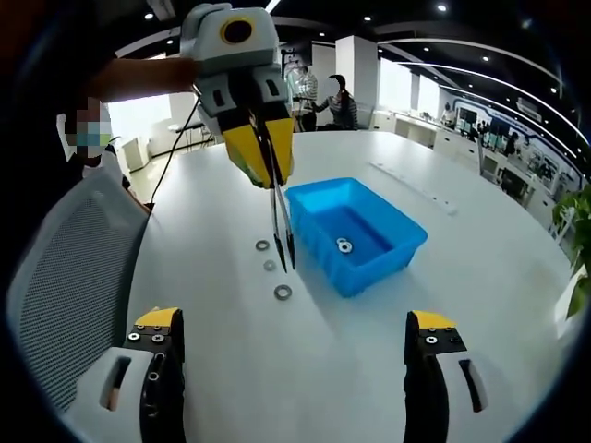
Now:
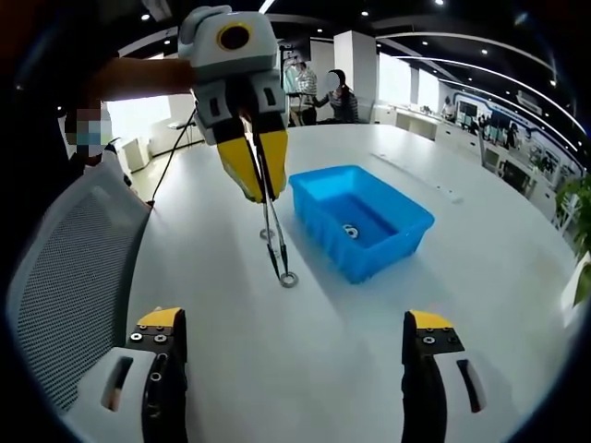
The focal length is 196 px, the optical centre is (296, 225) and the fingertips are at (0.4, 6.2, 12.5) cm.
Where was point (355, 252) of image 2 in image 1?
[347, 269]
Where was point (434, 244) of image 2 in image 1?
[428, 257]
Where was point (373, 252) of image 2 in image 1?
[365, 269]
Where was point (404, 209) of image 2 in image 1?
[398, 225]
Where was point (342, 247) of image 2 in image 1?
[335, 263]
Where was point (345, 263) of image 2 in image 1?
[338, 279]
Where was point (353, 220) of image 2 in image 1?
[347, 233]
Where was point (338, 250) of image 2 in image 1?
[331, 265]
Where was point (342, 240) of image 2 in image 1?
[335, 256]
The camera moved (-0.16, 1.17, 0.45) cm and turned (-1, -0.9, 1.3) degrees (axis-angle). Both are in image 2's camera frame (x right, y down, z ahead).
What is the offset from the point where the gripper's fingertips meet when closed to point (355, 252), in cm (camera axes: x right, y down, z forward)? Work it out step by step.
Same point in image 1: (347, 269)
Lens distortion: too large to triangulate
Depth by eye: about 16.2 cm
Right of the camera = (x - centre x) * depth / focal length = (355 - 296) * 16.2 / 196 = 4.9 cm
Down from the camera = (y - centre y) * depth / focal length = (252 - 225) * 16.2 / 196 = 2.2 cm
Offset = (right, down, depth) - fingertips = (4.9, 2.2, 16.2) - (0.4, 6.2, 12.5) = (4.5, -4.0, 3.7) cm
Between the fingers? no
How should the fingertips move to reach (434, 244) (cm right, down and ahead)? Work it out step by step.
Same point in image 1: (428, 257)
Lens distortion: too large to triangulate
Depth by eye: about 22.4 cm
Right of the camera: about 19.3 cm
Down from the camera: about 2.6 cm
Offset = (right, down, depth) - fingertips = (19.3, 2.6, 22.4) - (0.4, 6.2, 12.5) = (18.9, -3.6, 9.9) cm
Between the fingers? no
